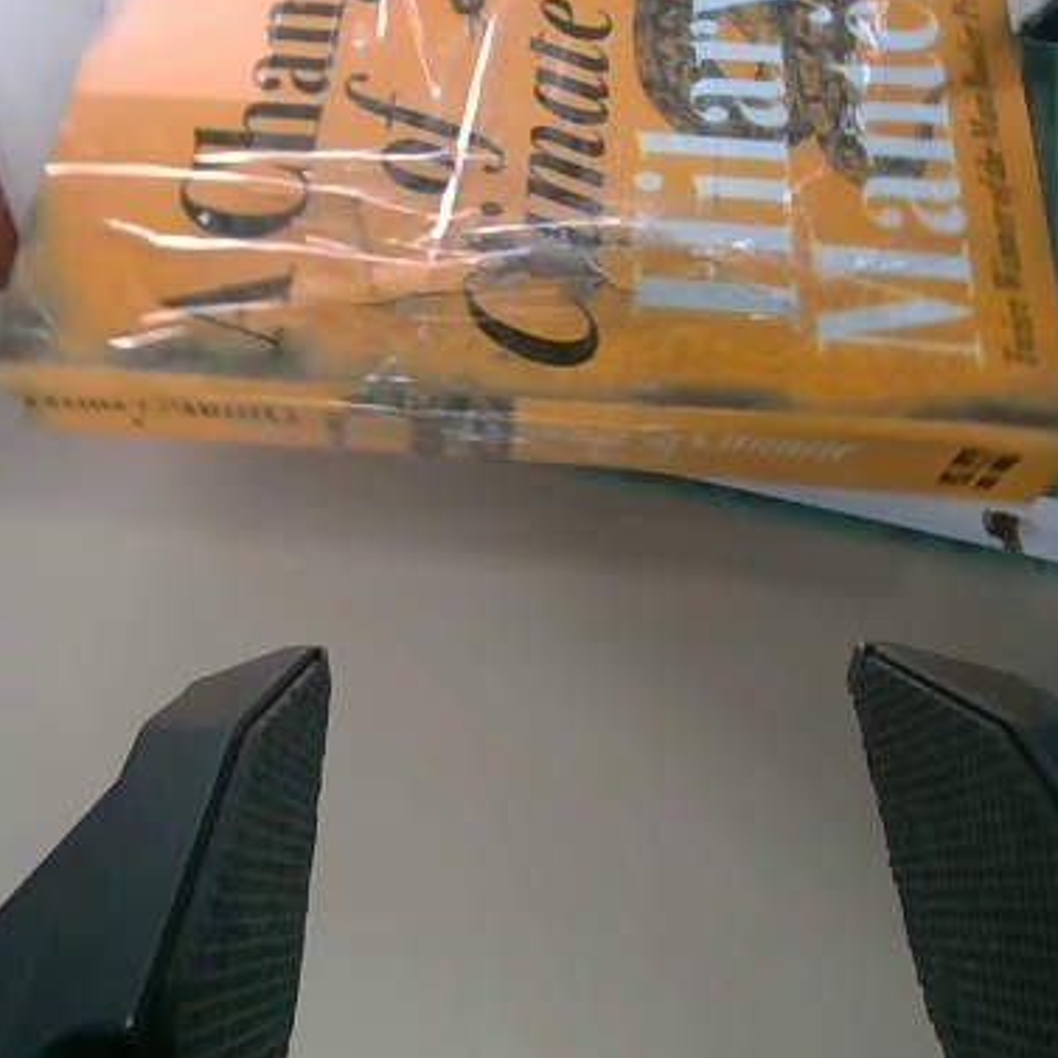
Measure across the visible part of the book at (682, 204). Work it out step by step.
Actual size: about 24.1 cm
Endpoints: (54, 158), (1045, 232)
Size in the image = sqrt((1045 - 54)^2 + (232 - 158)^2) = 994 px
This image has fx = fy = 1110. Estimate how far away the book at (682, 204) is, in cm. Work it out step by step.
Distance = focal length * actual size / size in the image = 1110 * 24.1 / 994 = 26.9 cm
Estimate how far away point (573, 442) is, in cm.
24.5
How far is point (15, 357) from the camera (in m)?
0.242
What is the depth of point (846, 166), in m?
0.269
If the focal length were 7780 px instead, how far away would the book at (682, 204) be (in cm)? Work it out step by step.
Distance = focal length * actual size / size in the image = 7780 * 24.1 / 994 = 188.6 cm
